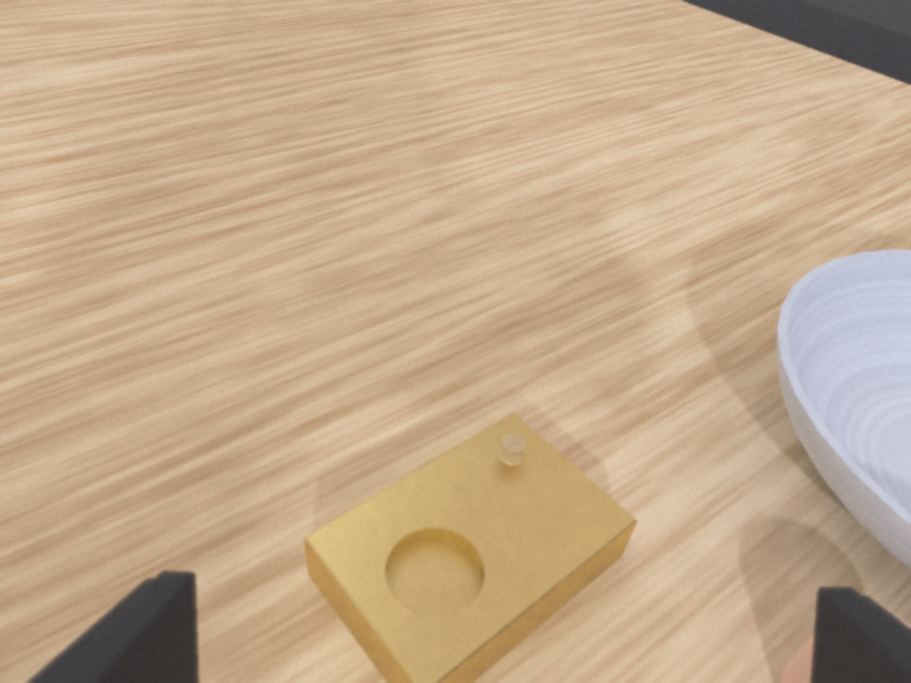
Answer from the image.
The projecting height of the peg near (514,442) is 6 millimeters.
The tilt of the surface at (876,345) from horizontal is 38°.
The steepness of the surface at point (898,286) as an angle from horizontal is 60°.
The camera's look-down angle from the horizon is 41°.
